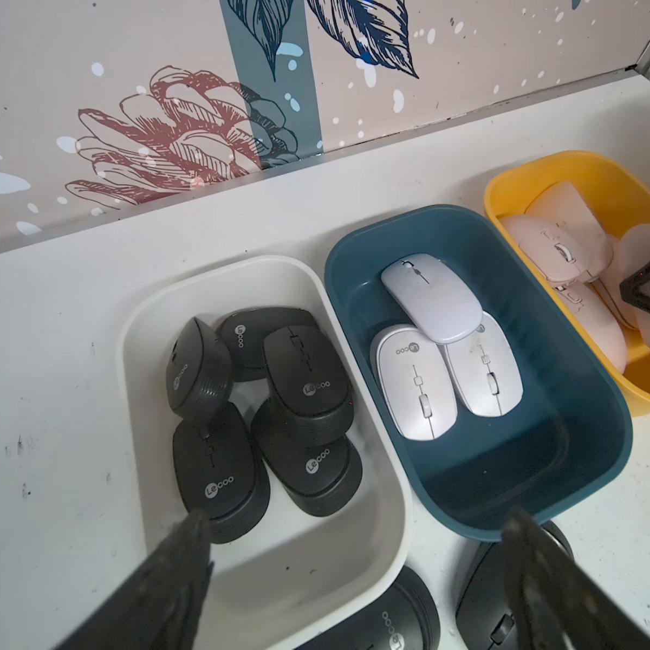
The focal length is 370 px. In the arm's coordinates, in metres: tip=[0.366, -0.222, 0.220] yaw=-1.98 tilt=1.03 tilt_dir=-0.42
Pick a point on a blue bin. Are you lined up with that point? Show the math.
Blue bin: at (569, 361)
Spot straight below the gripper: (348, 547)
Error right in the picture ≈ 0.175 m
Error up in the picture ≈ 0.119 m
Picture right, in the arm's axes = (cos(yaw), sin(yaw)) = (cos(-1.98), sin(-1.98)) = (-0.398, -0.917)
Picture up, in the arm's axes = (-sin(yaw), cos(yaw)) = (0.917, -0.398)
Move = error right × picture right + error up × picture up = 0.175 × (-0.398, -0.917) + 0.119 × (0.917, -0.398) = (0.039, -0.208) m
Target = tip + move = (0.366, -0.222) + (0.039, -0.208) = (0.405, -0.430) m
Distance to move = √(0.039² + (-0.208)²) = 0.212 m
Lined up (within 0.02 m)? 0.212 ≥ 0.02, so no
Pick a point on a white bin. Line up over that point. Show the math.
White bin: at (259, 286)
Spot straight below the gripper: (348, 547)
Error right in the picture ≈ -0.082 m
Error up in the picture ≈ 0.190 m
Picture right, in the arm's axes = (cos(yaw), sin(yaw)) = (cos(-1.98), sin(-1.98)) = (-0.398, -0.917)
Picture up, in the arm's axes = (-sin(yaw), cos(yaw)) = (0.917, -0.398)
Move = error right × picture right + error up × picture up = -0.082 × (-0.398, -0.917) + 0.190 × (0.917, -0.398) = (0.207, 0.000) m
Target = tip + move = (0.366, -0.222) + (0.207, 0.000) = (0.573, -0.222) m
Distance to move = √(0.207² + 0.000²) = 0.207 m
Already lined up (within 0.02 m)? 0.207 ≥ 0.02, so no
